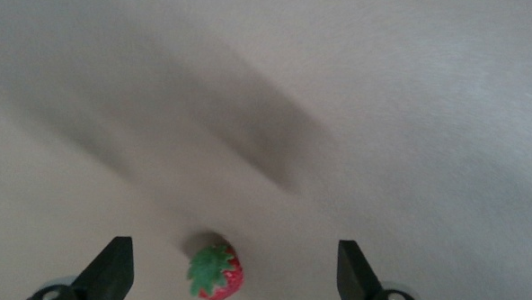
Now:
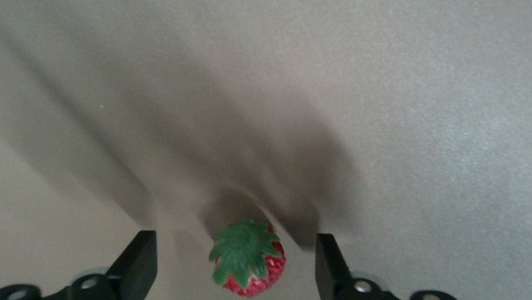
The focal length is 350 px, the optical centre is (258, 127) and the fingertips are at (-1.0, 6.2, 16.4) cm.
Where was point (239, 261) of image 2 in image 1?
[204, 278]
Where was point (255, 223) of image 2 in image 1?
[216, 248]
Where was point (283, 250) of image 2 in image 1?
[239, 262]
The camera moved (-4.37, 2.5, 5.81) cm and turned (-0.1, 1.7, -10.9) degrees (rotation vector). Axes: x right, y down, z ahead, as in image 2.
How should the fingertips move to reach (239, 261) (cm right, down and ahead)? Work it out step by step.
Same point in image 1: (204, 278)
Lens distortion: small
With the camera's turn undone = (204, 278) rotated by (0.1, -1.7, 10.9) degrees = (166, 264)
Disparity in x = 166 − 239 = -73 px
Pixels from centre = 166 − 258 = -92 px
Depth = (focal length × move right − pixels from centre × move ahead) / disparity = (350 × (-4.37) − (-92) × 5.81) / (-73) = (-1529.5 − (-534.52)) / (-73) = -994.98 / (-73) = 13.6 cm
Right of the camera = (x − centre x) × depth / focal length = (239 − 258) × 13.6 / 350 = -0.7 cm
Down from the camera = (y − centre y) × depth / focal length = (261 − 127) × 13.6 / 350 = 5.2 cm
Offset = (right, down, depth) − fingertips = (-0.7, 5.2, 13.6) − (-1.0, 6.2, 16.4) = (0.3, -1.0, -2.8) cm
Between the fingers? maybe
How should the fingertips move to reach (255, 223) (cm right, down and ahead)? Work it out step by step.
Same point in image 1: (216, 248)
Lens distortion: small
With the camera's turn undone = (216, 248) rotated by (0.1, -1.7, 10.9) degrees = (183, 237)
Disparity in x = 183 − 255 = -72 px
Pixels from centre = 183 − 258 = -75 px
Depth = (focal length × move right − pixels from centre × move ahead) / disparity = (350 × (-4.37) − (-75) × 5.81) / (-72) = (-1529.5 − (-435.75)) / (-72) = -1093.75 / (-72) = 15.2 cm
Right of the camera = (x − centre x) × depth / focal length = (255 − 258) × 15.2 / 350 = -0.1 cm
Down from the camera = (y − centre y) × depth / focal length = (223 − 127) × 15.2 / 350 = 4.2 cm
Offset = (right, down, depth) − fingertips = (-0.1, 4.2, 15.2) − (-1.0, 6.2, 16.4) = (0.9, -2.0, -1.2) cm
Between the fingers? no
